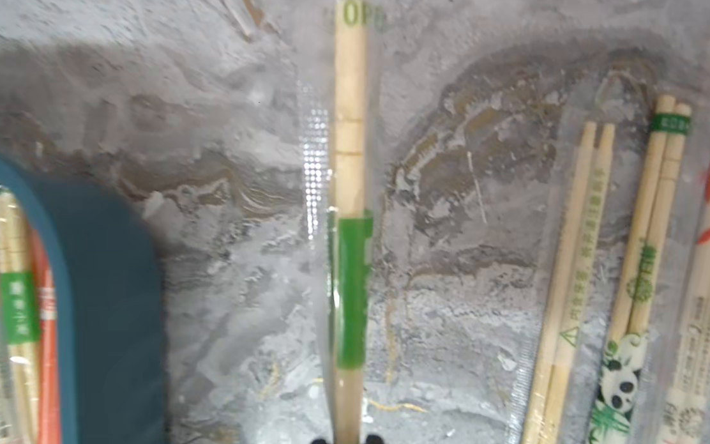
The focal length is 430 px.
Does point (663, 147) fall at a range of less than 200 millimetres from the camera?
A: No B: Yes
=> B: Yes
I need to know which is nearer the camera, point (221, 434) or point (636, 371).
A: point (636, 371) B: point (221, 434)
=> A: point (636, 371)
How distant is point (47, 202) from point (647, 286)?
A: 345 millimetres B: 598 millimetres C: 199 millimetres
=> C: 199 millimetres
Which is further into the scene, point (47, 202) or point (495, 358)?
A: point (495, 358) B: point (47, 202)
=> A: point (495, 358)
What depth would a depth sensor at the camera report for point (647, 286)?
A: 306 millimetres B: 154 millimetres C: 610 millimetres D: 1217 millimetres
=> B: 154 millimetres
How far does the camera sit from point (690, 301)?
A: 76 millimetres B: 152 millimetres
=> B: 152 millimetres
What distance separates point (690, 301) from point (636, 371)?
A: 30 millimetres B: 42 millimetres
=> A: 30 millimetres
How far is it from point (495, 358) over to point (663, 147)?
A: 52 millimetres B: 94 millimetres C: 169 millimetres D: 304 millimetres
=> B: 94 millimetres
